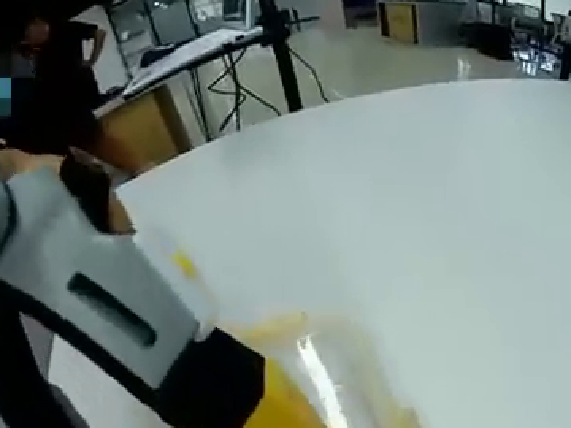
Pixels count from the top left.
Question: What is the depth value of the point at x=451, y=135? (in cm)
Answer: 40.7 centimetres

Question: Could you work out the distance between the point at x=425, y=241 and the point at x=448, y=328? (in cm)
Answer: 8.8 centimetres

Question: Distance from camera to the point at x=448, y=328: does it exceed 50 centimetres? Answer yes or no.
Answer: no

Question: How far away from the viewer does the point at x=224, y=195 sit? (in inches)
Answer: 15.7 inches

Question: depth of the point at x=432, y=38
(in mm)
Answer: 3839 millimetres

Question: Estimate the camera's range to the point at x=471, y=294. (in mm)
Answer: 215 millimetres

